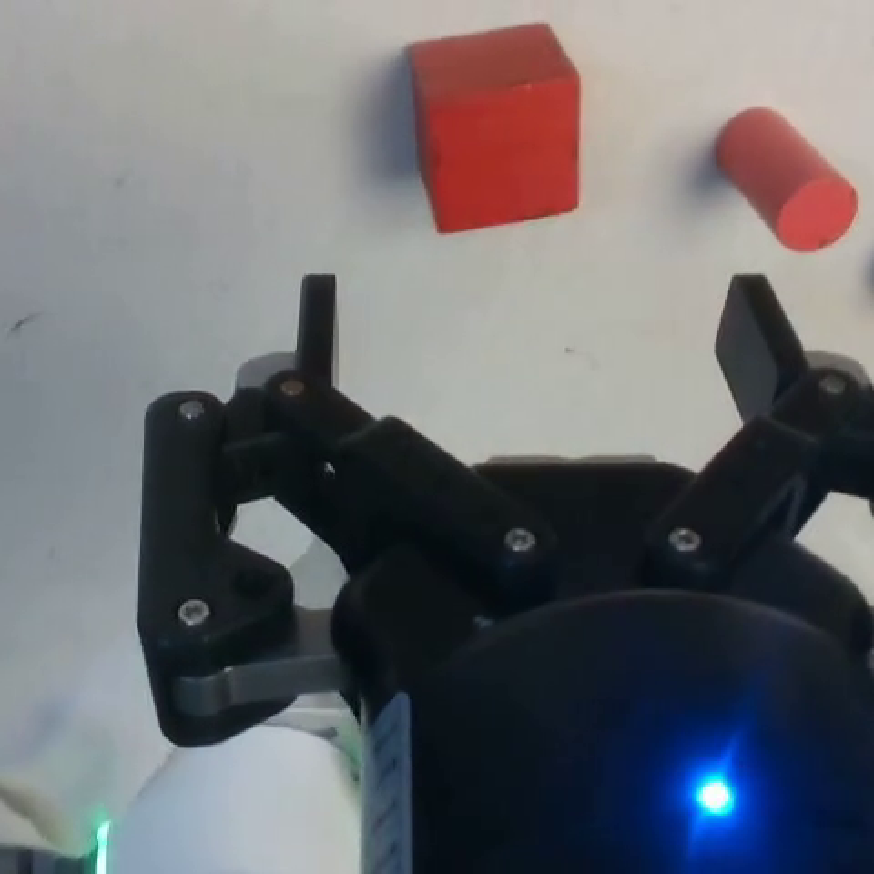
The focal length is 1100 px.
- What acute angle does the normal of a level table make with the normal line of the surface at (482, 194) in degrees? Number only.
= 2
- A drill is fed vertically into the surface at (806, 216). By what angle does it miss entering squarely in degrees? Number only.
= 6
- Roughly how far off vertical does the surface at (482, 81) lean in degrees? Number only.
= 4
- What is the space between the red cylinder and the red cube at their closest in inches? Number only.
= 2.5
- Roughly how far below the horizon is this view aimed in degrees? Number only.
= 51
